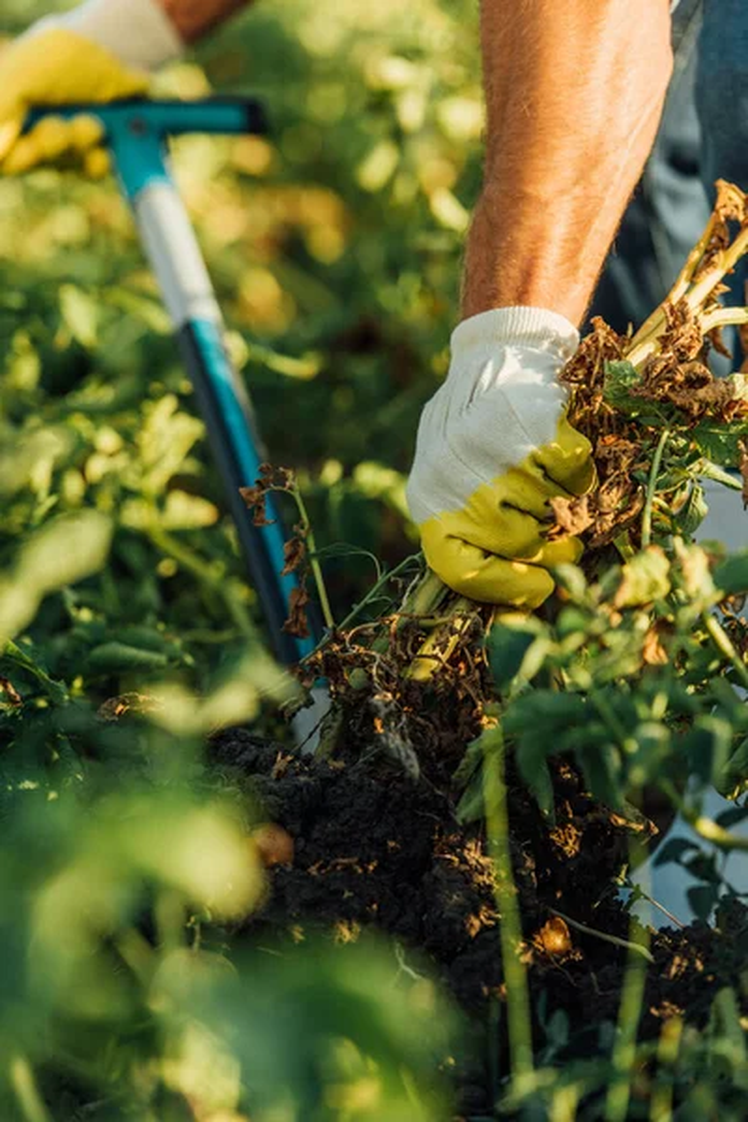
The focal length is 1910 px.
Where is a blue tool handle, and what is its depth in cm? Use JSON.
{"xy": [163, 116], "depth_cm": 178.9}
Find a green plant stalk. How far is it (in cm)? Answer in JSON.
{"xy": [507, 909], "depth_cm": 104.6}
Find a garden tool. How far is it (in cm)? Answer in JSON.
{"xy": [201, 316], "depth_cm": 168.1}
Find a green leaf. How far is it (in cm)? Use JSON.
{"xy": [545, 713], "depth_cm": 95.3}
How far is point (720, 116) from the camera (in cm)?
153.0
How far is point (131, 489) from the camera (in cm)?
172.3
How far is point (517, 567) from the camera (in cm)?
120.6
